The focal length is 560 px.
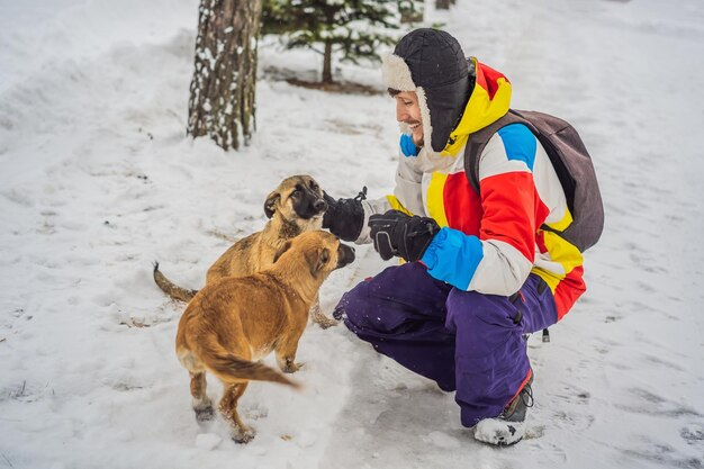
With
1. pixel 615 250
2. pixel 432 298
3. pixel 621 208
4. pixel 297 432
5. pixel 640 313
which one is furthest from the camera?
pixel 621 208

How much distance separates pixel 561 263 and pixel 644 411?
0.99 m

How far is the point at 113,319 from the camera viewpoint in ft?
11.6

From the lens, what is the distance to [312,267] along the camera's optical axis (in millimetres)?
3354

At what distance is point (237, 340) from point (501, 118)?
1801 mm

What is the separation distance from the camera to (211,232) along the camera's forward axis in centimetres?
491

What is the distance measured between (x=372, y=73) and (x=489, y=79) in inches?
352

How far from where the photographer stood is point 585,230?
3117mm

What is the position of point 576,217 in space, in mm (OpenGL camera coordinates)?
(1225, 92, -3053)

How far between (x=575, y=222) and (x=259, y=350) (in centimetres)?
186

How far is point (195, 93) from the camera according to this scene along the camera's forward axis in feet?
20.2

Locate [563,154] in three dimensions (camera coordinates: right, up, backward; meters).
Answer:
(1.13, 0.43, -2.98)

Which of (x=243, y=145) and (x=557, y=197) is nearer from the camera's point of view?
(x=557, y=197)

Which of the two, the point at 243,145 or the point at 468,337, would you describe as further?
the point at 243,145

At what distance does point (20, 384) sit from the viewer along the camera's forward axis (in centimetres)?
287

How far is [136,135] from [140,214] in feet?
6.30

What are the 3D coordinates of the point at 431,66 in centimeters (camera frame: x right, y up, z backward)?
(41, 87, -289)

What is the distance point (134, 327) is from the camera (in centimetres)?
349

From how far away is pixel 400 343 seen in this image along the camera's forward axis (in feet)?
11.4

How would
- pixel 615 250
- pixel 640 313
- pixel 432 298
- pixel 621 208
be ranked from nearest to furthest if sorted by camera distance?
pixel 432 298 < pixel 640 313 < pixel 615 250 < pixel 621 208

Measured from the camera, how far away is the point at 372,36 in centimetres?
955

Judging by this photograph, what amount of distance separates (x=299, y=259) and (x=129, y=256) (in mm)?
1685
